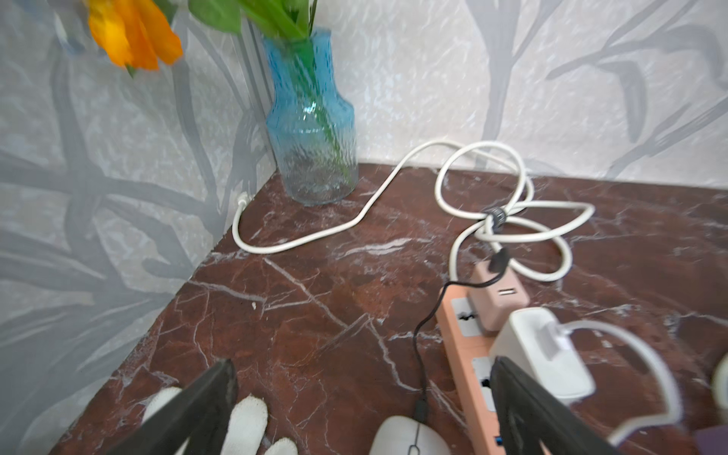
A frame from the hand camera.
Operator: How long would a straight line from the pink adapter at (497, 300) to point (523, 58) be in inches? Answer in JSON.
Robot: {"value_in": 13.8}
Operator: Which is farther from the spot the photo was taken from, the white glove at (245, 425) or the white charger at (539, 355)? Answer in JSON.
Robot: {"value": "white glove"}
Operator: How far is the grey mouse at (410, 435) from where the picture was taken in inches? Answer in JSON.
Robot: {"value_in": 6.9}
Operator: Depth to the pink adapter at (497, 300), please. Measure in inches. Answer in JSON.
Robot: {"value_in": 7.0}
Operator: Can you measure the white charger at (539, 355) to point (234, 149) in inches? Answer in JSON.
Robot: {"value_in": 18.1}
